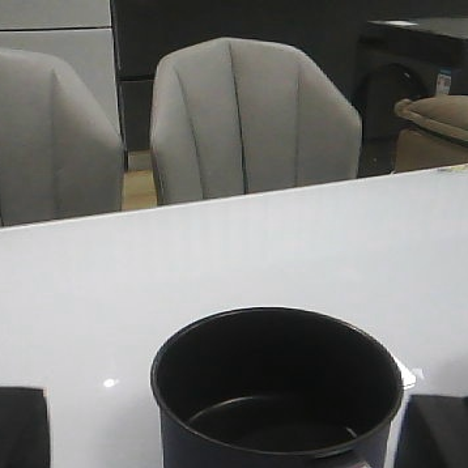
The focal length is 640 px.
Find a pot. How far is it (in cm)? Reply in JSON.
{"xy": [280, 399], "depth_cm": 52.9}
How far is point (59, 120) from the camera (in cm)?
130.1
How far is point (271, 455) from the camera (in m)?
0.361
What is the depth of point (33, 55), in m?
1.321
